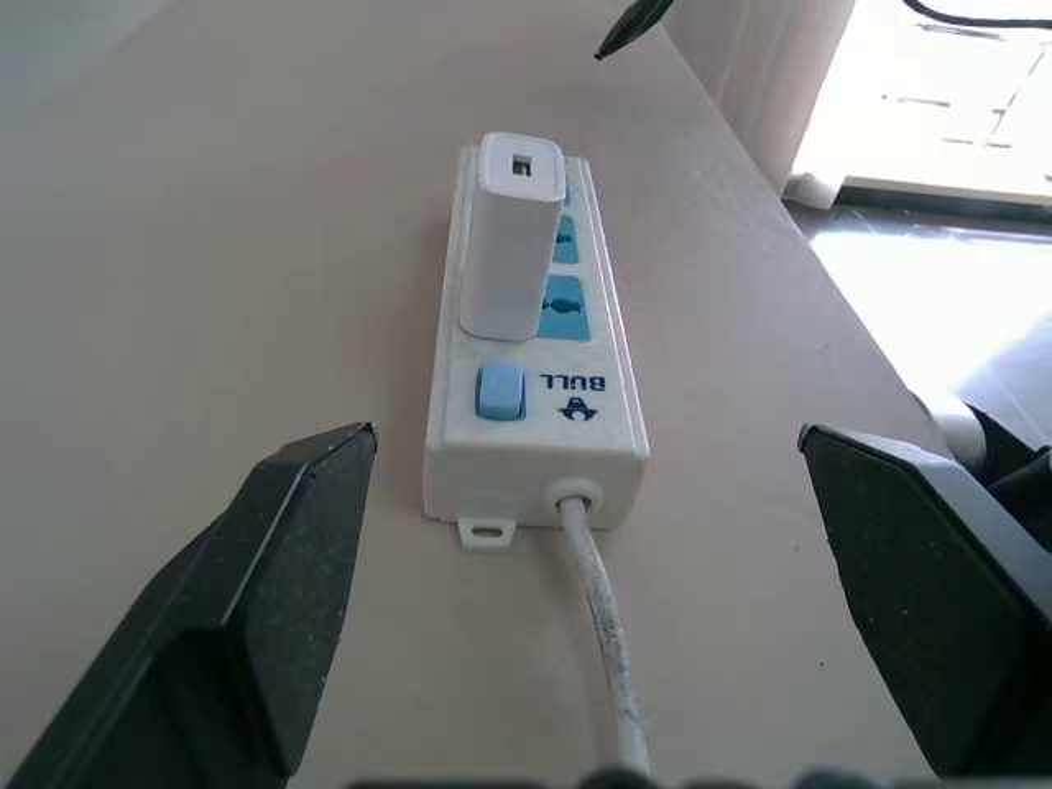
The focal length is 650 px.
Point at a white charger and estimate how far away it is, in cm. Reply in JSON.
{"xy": [512, 237], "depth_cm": 15.9}
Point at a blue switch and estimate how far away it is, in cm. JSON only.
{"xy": [498, 392], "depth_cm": 16.2}
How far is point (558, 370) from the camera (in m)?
0.176
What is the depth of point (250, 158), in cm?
32.2
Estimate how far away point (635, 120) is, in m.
0.409
